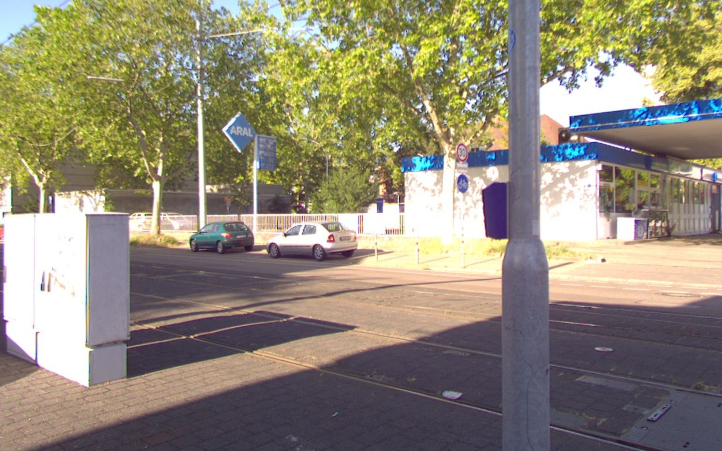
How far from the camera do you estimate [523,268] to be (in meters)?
16.7

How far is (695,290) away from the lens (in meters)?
11.9

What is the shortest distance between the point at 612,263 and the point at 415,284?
860 cm

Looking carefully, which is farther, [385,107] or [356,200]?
[356,200]

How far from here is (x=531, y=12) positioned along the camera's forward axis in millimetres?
1887

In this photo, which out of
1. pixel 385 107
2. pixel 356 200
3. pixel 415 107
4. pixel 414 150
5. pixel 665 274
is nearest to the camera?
pixel 665 274

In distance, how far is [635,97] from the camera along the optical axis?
6034 cm

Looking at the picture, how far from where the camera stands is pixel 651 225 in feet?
80.0

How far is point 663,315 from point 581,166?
53.2 feet

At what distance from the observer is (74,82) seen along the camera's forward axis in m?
28.5

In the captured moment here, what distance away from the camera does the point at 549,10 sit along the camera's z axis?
74.3 inches

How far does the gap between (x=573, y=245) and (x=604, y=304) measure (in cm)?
1421

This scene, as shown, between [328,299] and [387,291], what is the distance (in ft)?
4.93

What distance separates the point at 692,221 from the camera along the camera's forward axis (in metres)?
34.0

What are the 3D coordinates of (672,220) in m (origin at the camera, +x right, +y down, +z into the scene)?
(16.92, -0.24, 30.96)

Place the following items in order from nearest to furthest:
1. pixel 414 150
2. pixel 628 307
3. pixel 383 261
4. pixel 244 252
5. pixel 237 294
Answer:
pixel 628 307 → pixel 237 294 → pixel 383 261 → pixel 244 252 → pixel 414 150

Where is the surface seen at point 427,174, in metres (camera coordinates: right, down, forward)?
(3.29, -2.45, 28.01)

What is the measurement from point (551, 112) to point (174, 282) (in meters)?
11.9

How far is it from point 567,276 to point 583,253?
524cm

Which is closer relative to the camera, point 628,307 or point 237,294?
point 628,307

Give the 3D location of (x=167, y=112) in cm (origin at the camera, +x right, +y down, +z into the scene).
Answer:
(-1119, -639, 3335)

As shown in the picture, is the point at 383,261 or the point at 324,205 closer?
the point at 383,261

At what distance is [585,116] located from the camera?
22.5 metres
